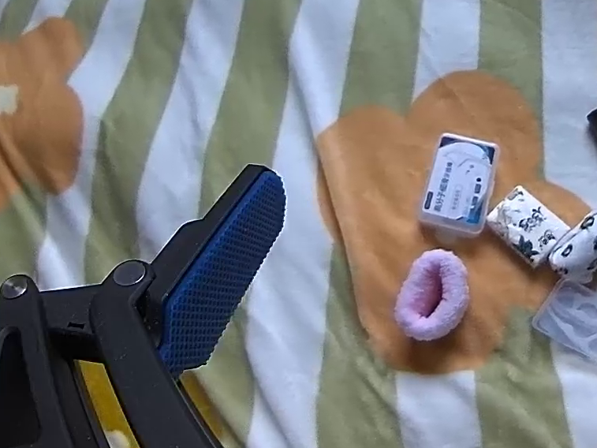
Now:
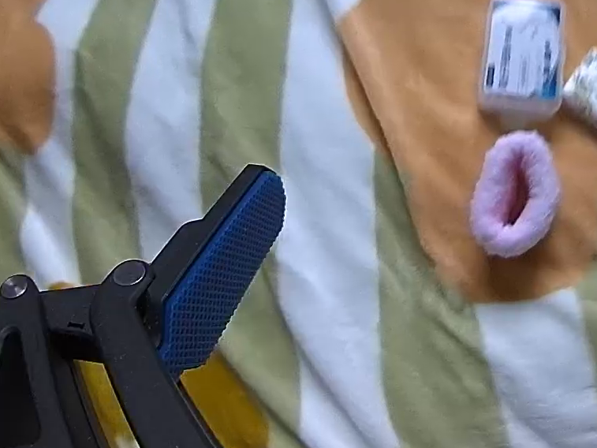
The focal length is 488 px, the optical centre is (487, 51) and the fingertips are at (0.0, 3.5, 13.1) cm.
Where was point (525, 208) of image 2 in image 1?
[437, 307]
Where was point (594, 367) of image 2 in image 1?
[480, 434]
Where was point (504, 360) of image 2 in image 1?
[410, 417]
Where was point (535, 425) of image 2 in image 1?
out of view
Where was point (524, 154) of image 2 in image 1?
[441, 267]
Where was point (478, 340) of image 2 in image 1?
[393, 398]
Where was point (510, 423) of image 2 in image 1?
out of view
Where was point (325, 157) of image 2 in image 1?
[293, 243]
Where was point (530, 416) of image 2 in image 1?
out of view
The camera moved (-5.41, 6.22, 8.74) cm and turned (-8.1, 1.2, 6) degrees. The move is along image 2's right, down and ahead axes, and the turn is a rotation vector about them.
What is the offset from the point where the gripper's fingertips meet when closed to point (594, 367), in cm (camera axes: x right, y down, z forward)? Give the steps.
In image 1: (480, 434)
Lens distortion: too large to triangulate
Estimated depth ≈ 28.4 cm
Right of the camera ≈ 7.5 cm
Down from the camera ≈ 22.2 cm
From the fingertips = (right, down, depth) - fingertips = (7.5, 22.2, 28.4) - (0.0, 3.5, 13.1) = (7.5, 18.7, 15.3) cm
Between the fingers? no
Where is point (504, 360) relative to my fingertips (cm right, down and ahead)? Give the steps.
In image 1: (410, 417)
Lens distortion: too large to triangulate
Estimated depth ≈ 29.0 cm
Right of the camera ≈ 1.2 cm
Down from the camera ≈ 21.5 cm
From the fingertips = (right, down, depth) - fingertips = (1.2, 21.5, 29.0) - (0.0, 3.5, 13.1) = (1.2, 18.0, 15.9) cm
Between the fingers? no
